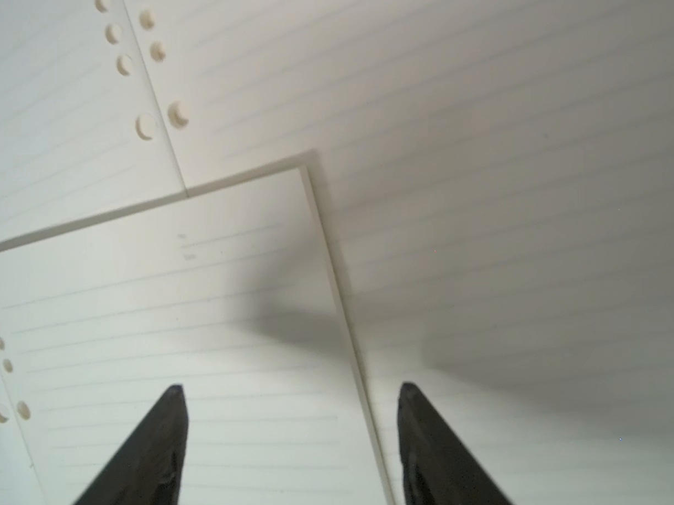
Q: Estimate how far the page at (5, 141) sits to the left or right of the gripper tips. Use centimeters. Round it.
A: left: 11 cm
Q: Along the gripper's pointing direction, would the page at (5, 141) lie beyond a 4 cm advance? (yes/no)
A: yes
